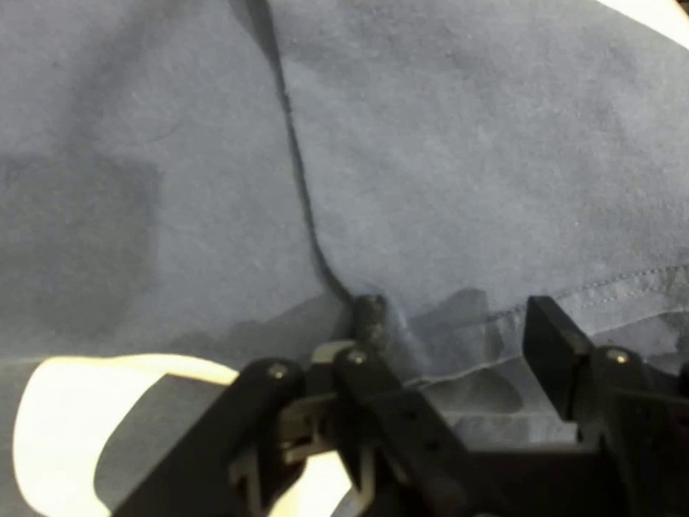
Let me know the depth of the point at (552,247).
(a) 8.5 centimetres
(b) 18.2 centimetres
b
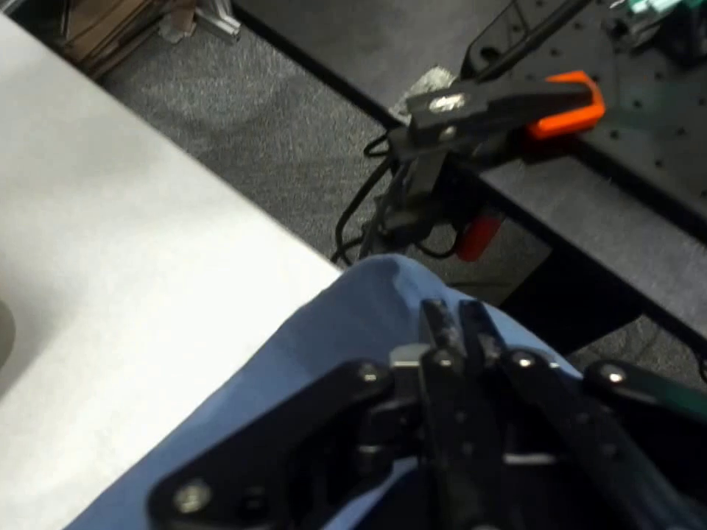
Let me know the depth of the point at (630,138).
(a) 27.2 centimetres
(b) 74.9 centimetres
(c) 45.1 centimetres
a
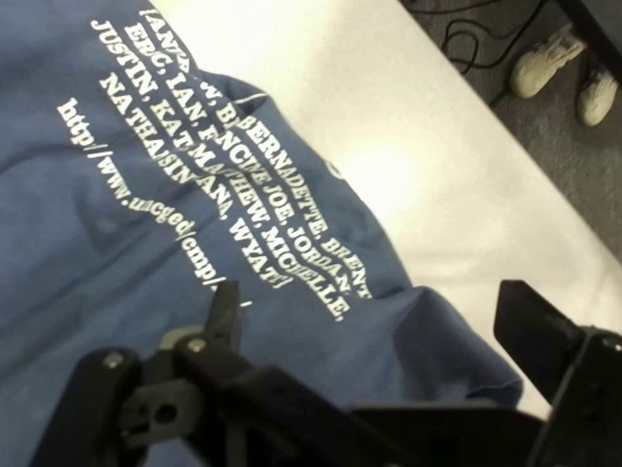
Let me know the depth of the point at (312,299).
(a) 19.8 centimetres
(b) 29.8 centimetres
b
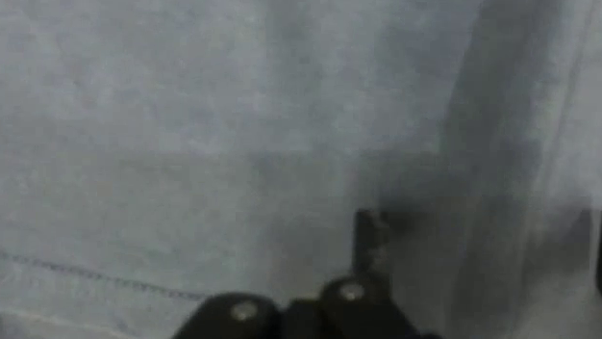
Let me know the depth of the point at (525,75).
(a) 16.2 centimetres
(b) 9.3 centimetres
a
